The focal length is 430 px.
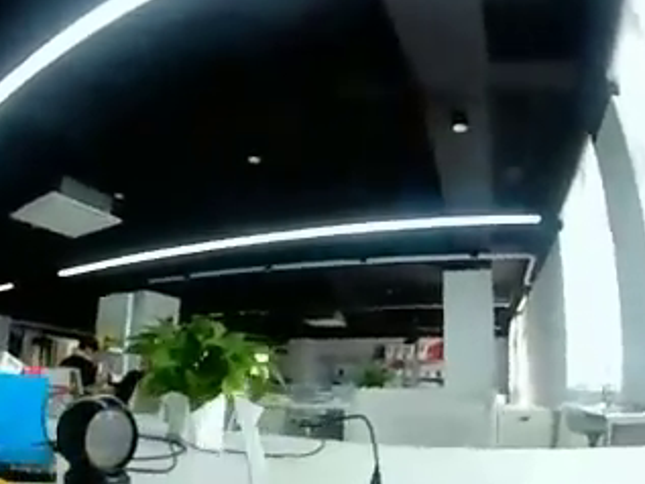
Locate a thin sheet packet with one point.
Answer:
[251,474]

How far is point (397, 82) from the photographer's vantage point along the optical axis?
2.740 m

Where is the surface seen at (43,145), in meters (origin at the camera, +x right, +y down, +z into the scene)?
(-2.305, -0.964, 3.073)

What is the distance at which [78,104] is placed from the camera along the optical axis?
8.931 feet

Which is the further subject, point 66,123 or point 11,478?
point 66,123

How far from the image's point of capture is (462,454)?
2.774 feet

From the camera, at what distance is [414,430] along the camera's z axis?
111.4cm

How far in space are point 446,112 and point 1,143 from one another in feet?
11.730

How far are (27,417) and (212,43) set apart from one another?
2.380 m

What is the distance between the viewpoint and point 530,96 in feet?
8.986

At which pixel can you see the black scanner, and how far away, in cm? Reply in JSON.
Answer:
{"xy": [98, 460], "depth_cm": 35.2}

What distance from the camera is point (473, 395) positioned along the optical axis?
112.6 centimetres

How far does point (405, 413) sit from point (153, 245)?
434.7 cm

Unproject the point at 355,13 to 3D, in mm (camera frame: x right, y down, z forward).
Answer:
(199, -1329, 2221)

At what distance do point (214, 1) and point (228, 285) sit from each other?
13.041 feet

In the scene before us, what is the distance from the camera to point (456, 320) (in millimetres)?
5276

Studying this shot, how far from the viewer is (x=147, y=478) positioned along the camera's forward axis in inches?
21.08

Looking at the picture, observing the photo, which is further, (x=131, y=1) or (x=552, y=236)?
(x=552, y=236)

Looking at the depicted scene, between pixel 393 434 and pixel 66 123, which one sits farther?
pixel 66 123

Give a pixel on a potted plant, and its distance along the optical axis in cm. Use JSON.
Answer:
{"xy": [198, 363], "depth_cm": 90.2}
